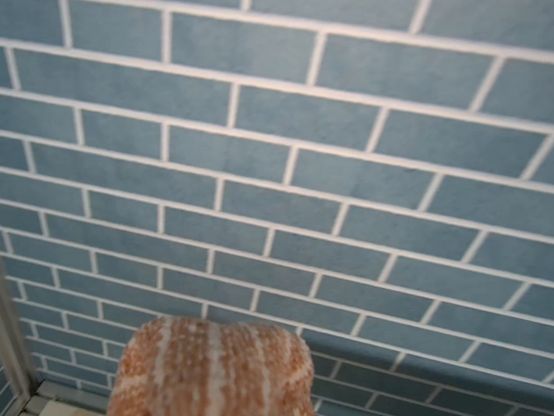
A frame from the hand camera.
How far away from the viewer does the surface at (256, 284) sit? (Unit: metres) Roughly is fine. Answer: Estimated at 0.36 metres.
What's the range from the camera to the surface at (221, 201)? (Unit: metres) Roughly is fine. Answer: About 0.31 metres from the camera.
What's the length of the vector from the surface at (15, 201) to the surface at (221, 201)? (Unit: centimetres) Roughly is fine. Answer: About 26 centimetres apart.
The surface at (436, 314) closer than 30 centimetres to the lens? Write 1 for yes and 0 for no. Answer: 0
